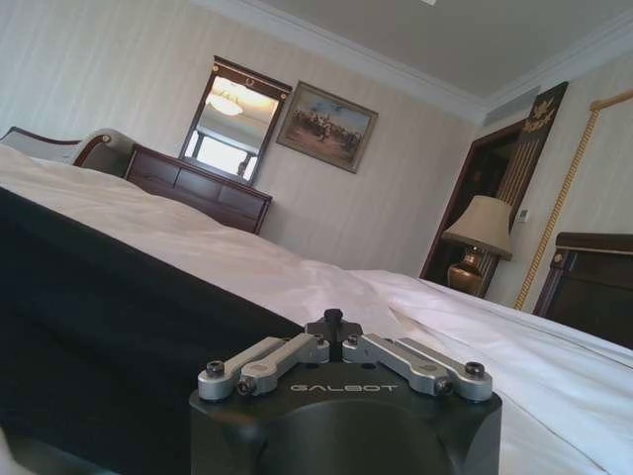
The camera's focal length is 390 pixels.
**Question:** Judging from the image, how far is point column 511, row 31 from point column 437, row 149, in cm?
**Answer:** 123cm

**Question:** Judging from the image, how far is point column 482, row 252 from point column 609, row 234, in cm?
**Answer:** 80cm

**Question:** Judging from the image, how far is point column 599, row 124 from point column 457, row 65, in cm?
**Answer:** 150cm

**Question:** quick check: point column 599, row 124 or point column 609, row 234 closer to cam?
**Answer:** point column 609, row 234

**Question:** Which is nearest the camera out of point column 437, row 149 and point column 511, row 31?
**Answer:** point column 511, row 31

